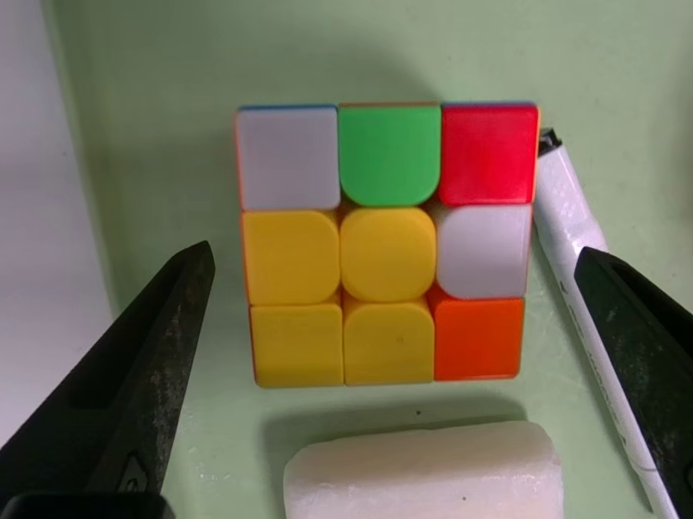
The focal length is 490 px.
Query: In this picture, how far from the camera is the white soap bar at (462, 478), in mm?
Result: about 143 millimeters
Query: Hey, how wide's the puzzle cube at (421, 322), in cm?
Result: about 5.5 centimeters
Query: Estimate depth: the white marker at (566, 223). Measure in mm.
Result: about 138 millimeters
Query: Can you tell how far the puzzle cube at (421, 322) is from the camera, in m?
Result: about 0.098 meters
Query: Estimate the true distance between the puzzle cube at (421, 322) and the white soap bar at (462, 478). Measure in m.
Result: about 0.070 meters
